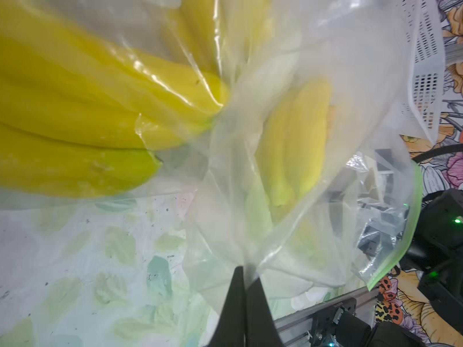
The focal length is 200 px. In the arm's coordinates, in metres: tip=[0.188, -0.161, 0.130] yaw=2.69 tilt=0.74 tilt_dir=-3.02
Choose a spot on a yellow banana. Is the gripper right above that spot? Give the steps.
Yellow banana: at (72, 175)
Where the gripper would land: (169, 210)
Offset right in the picture ≈ -0.068 m
Offset up in the picture ≈ 0.042 m
Picture right, in the arm's axes = (cos(yaw), sin(yaw)) = (cos(2.69), sin(2.69)) = (-0.900, 0.436)
Picture up, in the arm's axes = (-sin(yaw), cos(yaw)) = (-0.436, -0.900)
Move = offset right × picture right + offset up × picture up = -0.068 × (-0.900, 0.436) + 0.042 × (-0.436, -0.900) = (0.043, -0.067) m
Target = tip + move = (0.188, -0.161) + (0.043, -0.067) = (0.231, -0.228) m
Distance to move = √(0.043² + (-0.067)²) = 0.080 m
Lined up (within 0.02 m)? 0.080 ≥ 0.02, so no
